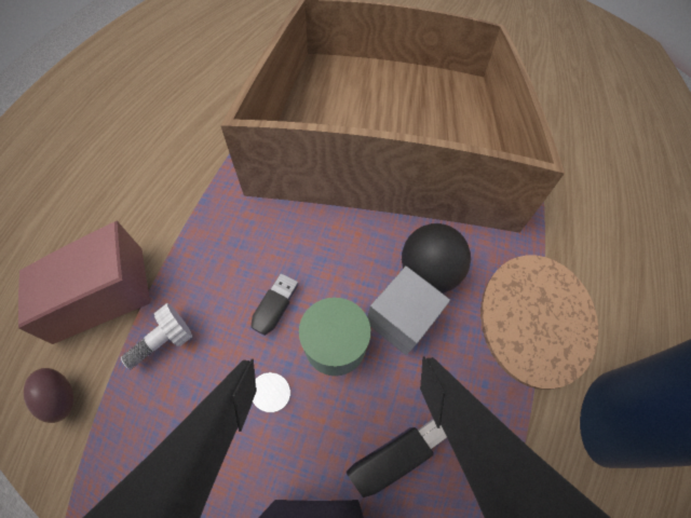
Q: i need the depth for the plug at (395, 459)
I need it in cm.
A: 15.1cm.
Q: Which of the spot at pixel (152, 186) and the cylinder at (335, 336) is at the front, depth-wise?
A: The cylinder at (335, 336).
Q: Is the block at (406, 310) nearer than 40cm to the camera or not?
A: Yes.
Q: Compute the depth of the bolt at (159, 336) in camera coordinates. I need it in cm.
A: 17.3cm.
